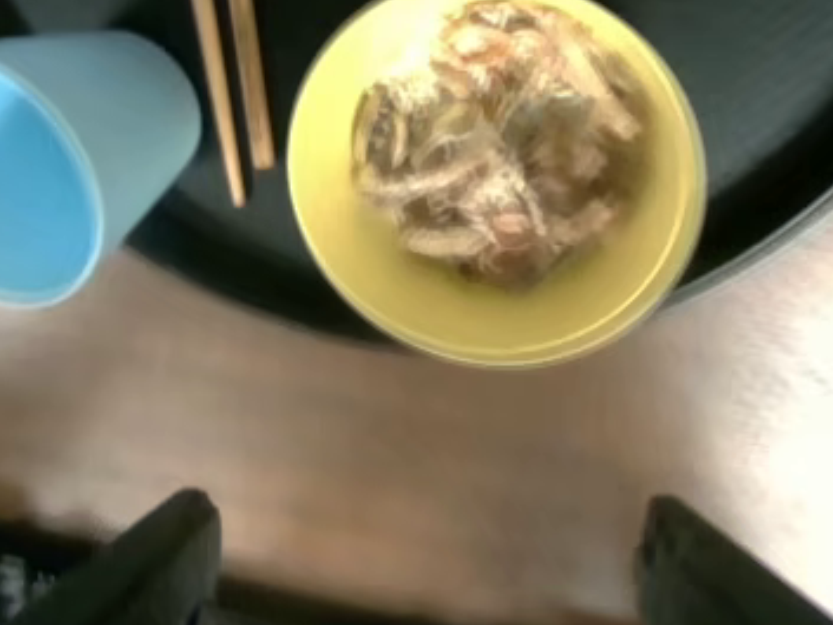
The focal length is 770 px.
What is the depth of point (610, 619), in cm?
36.4
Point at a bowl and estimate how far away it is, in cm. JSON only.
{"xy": [463, 321], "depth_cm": 25.1}
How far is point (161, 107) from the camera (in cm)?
25.3
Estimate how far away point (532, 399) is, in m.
0.316
